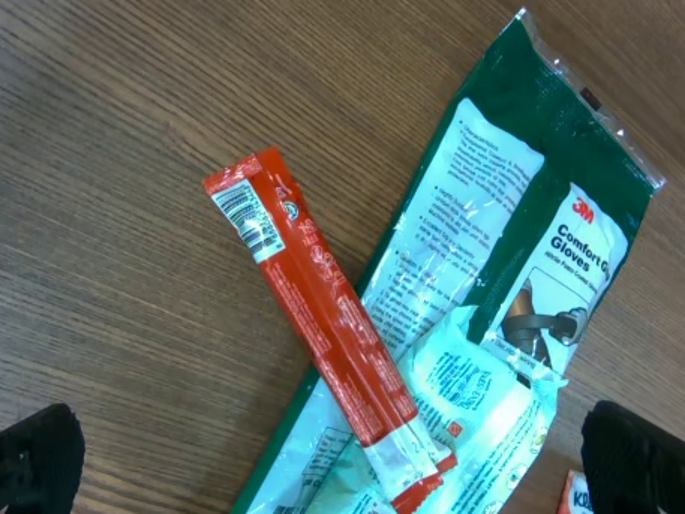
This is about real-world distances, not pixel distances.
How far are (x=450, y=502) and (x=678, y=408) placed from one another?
205mm

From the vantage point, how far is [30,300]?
171 mm

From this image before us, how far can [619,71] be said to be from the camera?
0.871ft

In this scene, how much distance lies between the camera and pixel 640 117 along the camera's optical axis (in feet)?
0.902

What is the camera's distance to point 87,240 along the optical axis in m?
0.176

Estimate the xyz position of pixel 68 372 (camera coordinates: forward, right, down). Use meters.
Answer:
(0.179, -0.102, 0.043)

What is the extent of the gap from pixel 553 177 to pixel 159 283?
0.187 meters

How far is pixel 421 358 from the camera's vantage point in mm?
203

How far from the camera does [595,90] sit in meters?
0.260

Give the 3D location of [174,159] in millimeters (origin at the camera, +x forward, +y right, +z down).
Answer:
(184, -64, -37)

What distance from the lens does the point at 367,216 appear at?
217 millimetres

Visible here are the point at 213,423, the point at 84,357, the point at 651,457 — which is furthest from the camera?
the point at 213,423

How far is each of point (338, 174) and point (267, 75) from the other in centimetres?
4.9

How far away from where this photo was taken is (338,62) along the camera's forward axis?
0.204 m

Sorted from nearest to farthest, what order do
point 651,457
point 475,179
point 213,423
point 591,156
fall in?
point 651,457
point 213,423
point 475,179
point 591,156

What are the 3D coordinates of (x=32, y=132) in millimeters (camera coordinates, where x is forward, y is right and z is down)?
(166, -107, -43)

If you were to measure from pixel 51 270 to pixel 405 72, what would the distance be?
0.165 m

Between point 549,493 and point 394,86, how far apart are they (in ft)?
0.793

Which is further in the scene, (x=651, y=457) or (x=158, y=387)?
(x=158, y=387)

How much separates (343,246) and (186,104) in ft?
0.282

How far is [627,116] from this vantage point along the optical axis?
0.271m

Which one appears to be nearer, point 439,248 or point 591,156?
point 439,248

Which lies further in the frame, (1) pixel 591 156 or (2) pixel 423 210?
(1) pixel 591 156
